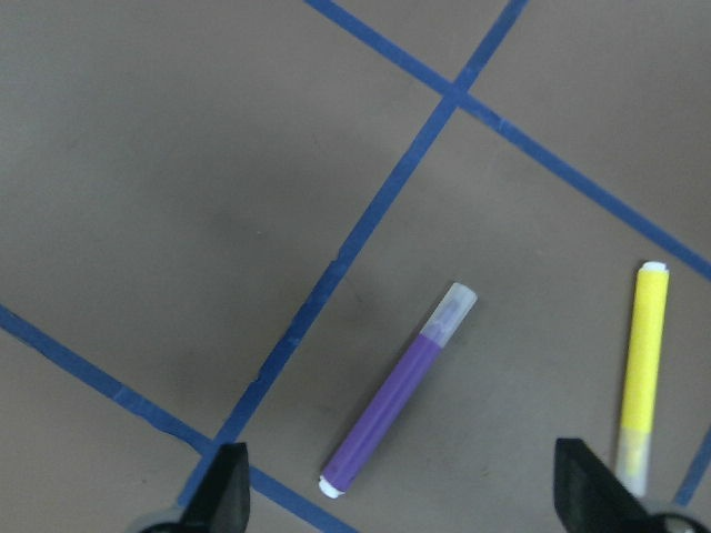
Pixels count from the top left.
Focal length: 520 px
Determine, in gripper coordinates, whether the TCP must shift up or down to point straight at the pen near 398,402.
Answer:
down
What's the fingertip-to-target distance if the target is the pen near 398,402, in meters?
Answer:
0.099m
